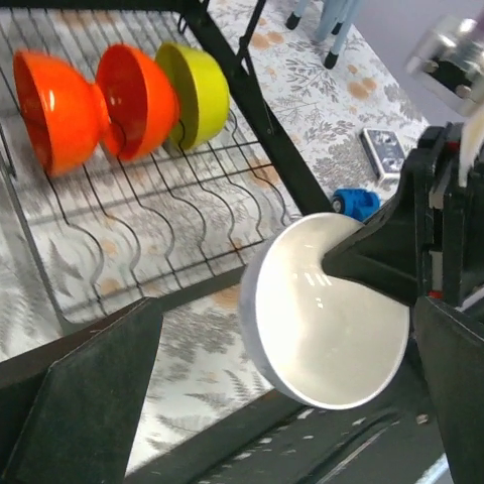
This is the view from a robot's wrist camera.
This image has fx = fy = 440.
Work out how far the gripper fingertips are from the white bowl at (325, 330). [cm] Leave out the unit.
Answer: 15.9
